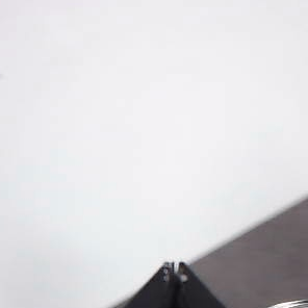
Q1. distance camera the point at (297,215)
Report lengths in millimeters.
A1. ~981 mm

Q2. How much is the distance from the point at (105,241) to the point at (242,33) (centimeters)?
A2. ~46.2 cm

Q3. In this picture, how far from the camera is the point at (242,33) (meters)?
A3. ~0.882 m

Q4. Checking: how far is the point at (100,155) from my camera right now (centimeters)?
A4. ~82.4 cm

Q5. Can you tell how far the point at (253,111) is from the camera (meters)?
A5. ~0.942 m

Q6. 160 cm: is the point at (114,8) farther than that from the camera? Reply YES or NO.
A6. NO

